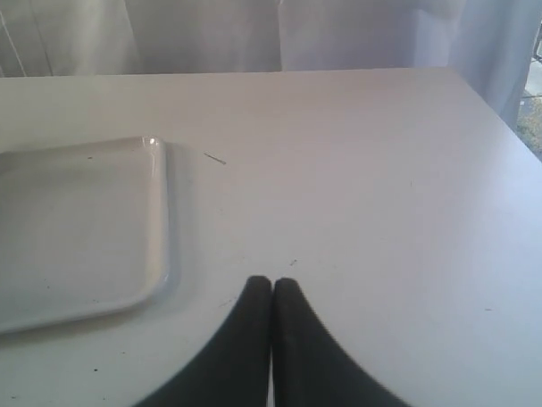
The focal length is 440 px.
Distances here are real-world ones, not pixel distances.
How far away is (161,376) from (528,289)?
27.5 centimetres

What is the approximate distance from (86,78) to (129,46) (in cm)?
9.3

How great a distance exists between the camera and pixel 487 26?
709 millimetres

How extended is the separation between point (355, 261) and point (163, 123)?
13.64 inches

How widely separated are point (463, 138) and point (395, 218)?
6.96 inches

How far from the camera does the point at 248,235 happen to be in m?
0.40

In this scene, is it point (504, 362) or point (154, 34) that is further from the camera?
point (154, 34)

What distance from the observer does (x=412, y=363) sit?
0.971ft

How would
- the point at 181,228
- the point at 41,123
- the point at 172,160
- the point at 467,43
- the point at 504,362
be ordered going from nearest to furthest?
the point at 504,362, the point at 181,228, the point at 172,160, the point at 41,123, the point at 467,43

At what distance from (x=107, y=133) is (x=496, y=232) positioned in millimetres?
466

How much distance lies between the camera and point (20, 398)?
0.959 feet

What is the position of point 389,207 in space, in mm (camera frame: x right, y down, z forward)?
(114, 4, 424)

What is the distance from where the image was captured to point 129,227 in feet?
1.38

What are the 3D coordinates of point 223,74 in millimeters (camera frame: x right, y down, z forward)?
(-78, -214, 722)

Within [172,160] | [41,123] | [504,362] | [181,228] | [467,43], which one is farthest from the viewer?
[467,43]

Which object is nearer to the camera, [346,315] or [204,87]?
[346,315]

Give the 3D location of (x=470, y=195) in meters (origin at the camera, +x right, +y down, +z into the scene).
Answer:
(0.194, -0.008, 0.431)

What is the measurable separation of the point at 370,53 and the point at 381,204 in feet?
1.33

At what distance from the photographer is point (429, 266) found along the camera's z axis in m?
0.36

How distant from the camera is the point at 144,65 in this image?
74.6cm

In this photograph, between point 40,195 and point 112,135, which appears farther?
point 112,135

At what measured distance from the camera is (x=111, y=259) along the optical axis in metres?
0.39

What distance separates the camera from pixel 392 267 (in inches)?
14.32
